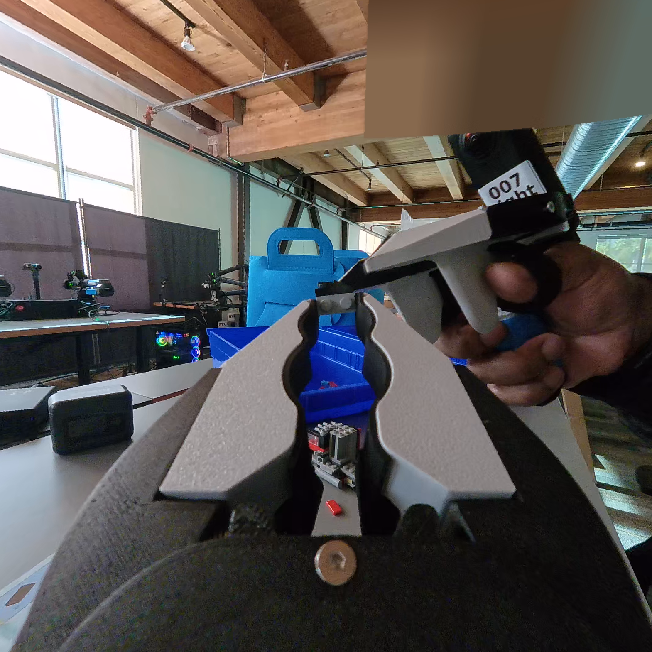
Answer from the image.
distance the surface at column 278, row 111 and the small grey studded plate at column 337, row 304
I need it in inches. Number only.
204.5

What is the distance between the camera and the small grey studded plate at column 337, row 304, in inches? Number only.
5.4

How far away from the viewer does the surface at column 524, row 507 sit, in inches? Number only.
2.3

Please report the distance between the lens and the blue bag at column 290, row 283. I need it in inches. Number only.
32.6

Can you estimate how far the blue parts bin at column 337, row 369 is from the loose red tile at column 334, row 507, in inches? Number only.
13.7

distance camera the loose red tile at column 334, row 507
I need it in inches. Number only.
11.2

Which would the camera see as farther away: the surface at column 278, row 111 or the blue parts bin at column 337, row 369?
surface at column 278, row 111

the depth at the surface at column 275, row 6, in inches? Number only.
121.4

